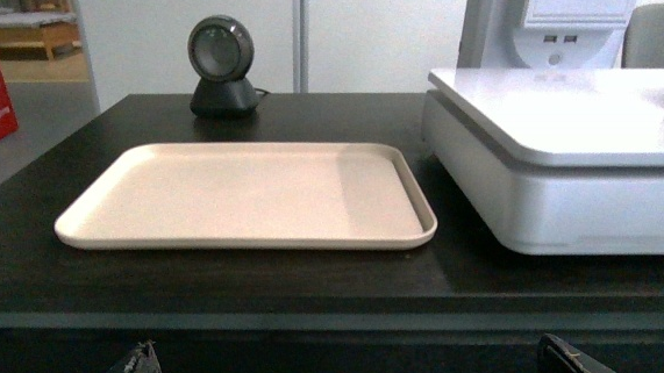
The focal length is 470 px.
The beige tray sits 45 cm from the camera.
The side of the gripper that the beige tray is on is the left.
